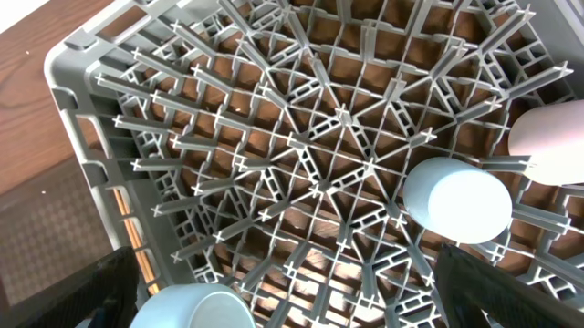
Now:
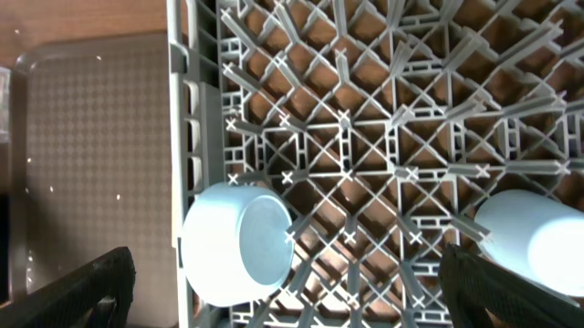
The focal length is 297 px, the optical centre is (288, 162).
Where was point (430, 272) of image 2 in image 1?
[391, 264]
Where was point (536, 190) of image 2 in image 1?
[442, 153]
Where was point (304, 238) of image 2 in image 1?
[274, 278]
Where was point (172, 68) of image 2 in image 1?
[91, 184]
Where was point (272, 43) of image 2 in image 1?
[180, 120]
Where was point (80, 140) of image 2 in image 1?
[52, 272]
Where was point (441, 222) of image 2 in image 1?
[380, 215]
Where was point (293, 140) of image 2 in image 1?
[227, 196]
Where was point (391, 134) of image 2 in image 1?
[304, 156]
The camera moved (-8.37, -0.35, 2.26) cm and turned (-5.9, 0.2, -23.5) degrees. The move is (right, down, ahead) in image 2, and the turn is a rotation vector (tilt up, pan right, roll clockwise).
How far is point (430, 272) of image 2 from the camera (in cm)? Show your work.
In image 1: (391, 264)
Lens distortion: small
Corrected for the turn = (391, 264) rotated by (5.9, -0.2, 23.5) degrees = (345, 262)
Shift in x = 345 − 430 = -85 px
Pixels from centre = 345 − 288 = 57 px
Depth = (focal length × move right − pixels from centre × move ahead) ÷ shift = (297 × (-8.37) − 57 × 2.26) ÷ (-85) = (-2485.89 − 128.82) ÷ (-85) = -2614.71 ÷ (-85) = 30.8 cm
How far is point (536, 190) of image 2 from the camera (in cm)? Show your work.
In image 1: (442, 153)
Lens distortion: small
Corrected for the turn = (442, 153) rotated by (5.9, -0.2, 23.5) degrees = (437, 185)
Shift in x = 437 − 536 = -99 px
Pixels from centre = 437 − 288 = 149 px
Depth = (focal length × move right − pixels from centre × move ahead) ÷ shift = (297 × (-8.37) − 149 × 2.26) ÷ (-99) = (-2485.89 − 336.74) ÷ (-99) = -2822.63 ÷ (-99) = 28.5 cm
